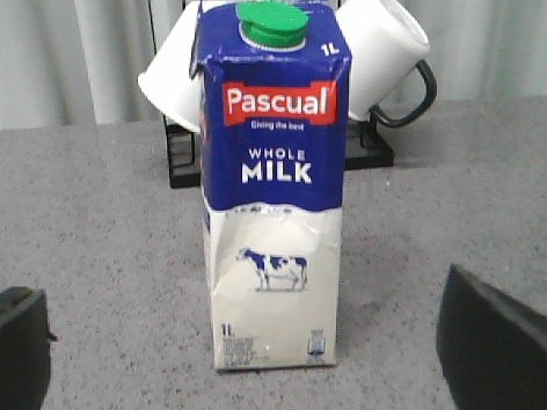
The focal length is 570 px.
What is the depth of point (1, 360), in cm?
8.2
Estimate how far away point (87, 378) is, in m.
0.345
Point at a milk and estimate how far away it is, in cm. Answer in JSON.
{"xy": [274, 102], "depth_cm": 26.8}
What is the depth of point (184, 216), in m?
0.504
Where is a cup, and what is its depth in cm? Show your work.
Location: (166, 82)
Opposite edges: (166, 115), (189, 2)
Apparent size = √((189 − 166)² + (115 − 2)²) = 115 px
Real size ≈ 9.9 cm
Depth = focal length × real size / apparent size = 570 × 9.9 / 115 = 49.1 cm
